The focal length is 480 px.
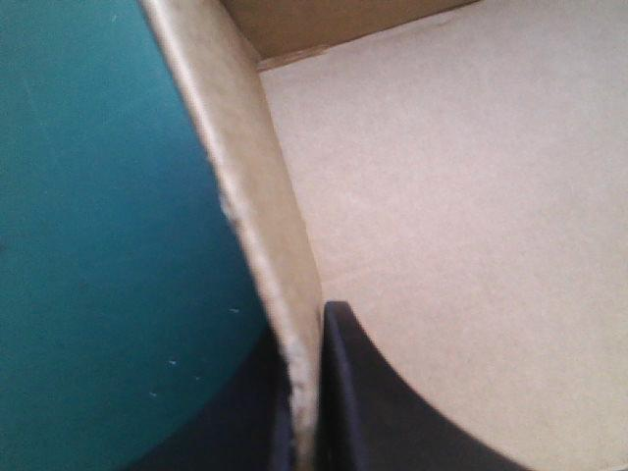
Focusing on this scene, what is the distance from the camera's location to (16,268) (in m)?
0.174

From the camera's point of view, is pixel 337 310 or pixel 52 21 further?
pixel 52 21

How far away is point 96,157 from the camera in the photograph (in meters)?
0.173

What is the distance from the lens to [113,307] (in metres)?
0.174

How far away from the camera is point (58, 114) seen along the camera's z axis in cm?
17.3

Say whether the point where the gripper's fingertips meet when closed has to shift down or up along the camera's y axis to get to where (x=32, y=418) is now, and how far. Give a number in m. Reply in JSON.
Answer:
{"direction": "down", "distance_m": 0.042}

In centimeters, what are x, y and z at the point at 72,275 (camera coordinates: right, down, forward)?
(-8.4, 2.3, 17.4)

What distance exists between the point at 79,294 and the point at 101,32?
9.3 cm

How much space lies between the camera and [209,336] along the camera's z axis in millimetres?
173

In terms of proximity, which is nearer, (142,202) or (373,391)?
(373,391)

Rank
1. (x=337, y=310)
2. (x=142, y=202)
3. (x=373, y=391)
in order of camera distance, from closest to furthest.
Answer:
(x=373, y=391), (x=337, y=310), (x=142, y=202)

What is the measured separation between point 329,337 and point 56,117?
0.134m

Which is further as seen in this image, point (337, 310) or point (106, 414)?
point (106, 414)

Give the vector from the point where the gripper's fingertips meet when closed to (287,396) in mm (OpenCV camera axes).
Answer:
(-5, -2, -43)

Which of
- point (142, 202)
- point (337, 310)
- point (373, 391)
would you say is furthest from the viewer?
point (142, 202)

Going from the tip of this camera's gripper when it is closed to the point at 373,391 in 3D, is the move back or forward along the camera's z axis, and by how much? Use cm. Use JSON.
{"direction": "back", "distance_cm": 4.2}

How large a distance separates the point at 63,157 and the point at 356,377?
140 mm

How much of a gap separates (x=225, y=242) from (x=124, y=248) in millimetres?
36

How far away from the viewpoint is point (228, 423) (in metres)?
0.069

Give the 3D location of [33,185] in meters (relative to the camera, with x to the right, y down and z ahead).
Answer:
(-0.098, -0.009, 0.174)

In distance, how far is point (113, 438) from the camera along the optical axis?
174 mm

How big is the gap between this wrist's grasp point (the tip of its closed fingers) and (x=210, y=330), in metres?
0.066

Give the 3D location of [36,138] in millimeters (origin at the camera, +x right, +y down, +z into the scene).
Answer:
(-97, -26, 174)

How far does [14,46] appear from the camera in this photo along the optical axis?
17.4cm

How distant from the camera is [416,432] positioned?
66 millimetres

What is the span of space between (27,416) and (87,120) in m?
0.108

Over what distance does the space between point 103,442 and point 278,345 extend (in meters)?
0.119
